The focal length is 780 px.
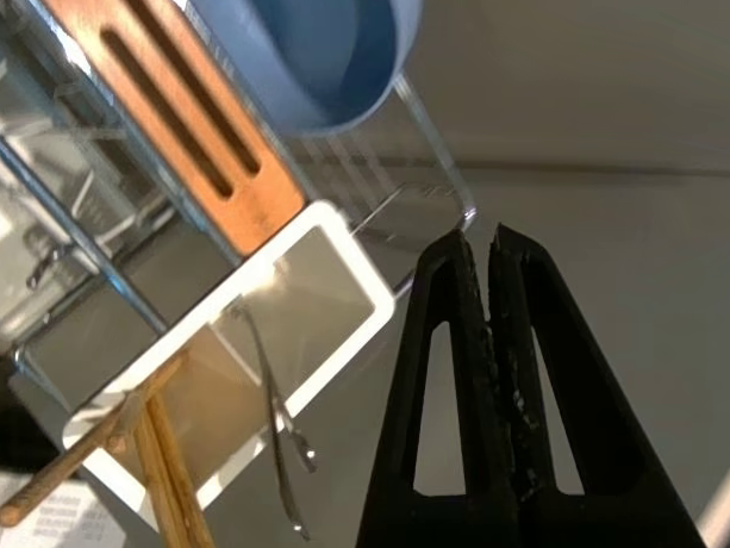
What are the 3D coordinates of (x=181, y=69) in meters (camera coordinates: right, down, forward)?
(-0.078, -0.087, 0.339)

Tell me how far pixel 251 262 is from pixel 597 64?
0.232 metres

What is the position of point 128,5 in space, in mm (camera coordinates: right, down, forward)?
(-97, -110, 328)

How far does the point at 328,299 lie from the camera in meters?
0.398

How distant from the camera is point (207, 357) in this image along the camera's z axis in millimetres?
389

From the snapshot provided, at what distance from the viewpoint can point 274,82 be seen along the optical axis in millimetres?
388

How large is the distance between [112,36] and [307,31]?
9.7 centimetres

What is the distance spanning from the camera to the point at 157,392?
1.171 ft

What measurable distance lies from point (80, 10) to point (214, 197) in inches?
3.52

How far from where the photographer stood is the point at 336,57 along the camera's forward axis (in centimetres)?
37.8

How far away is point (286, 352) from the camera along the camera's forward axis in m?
0.387

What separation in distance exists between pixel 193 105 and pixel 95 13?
0.166 feet

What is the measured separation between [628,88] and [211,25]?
231 millimetres

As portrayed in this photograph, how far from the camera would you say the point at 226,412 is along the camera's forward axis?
0.374m

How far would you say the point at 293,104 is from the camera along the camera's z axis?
38.7 centimetres

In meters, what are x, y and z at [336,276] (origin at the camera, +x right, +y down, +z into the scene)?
(-0.014, 0.002, 0.390)

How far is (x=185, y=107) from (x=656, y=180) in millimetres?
285

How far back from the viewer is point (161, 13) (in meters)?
0.327
